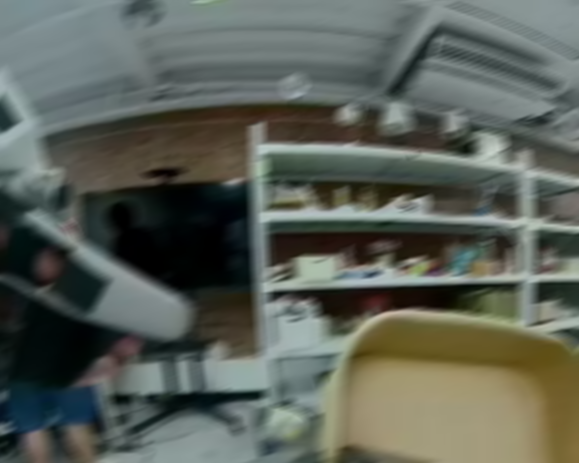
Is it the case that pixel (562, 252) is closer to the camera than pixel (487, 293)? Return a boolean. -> false
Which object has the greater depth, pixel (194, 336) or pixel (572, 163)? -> pixel (572, 163)
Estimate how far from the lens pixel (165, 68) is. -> 259 cm
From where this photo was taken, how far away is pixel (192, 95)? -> 244 cm
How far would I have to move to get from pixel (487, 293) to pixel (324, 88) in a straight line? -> 209 cm
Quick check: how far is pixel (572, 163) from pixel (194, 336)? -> 439 cm
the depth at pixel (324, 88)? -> 247 cm
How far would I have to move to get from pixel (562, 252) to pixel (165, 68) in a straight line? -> 420 cm
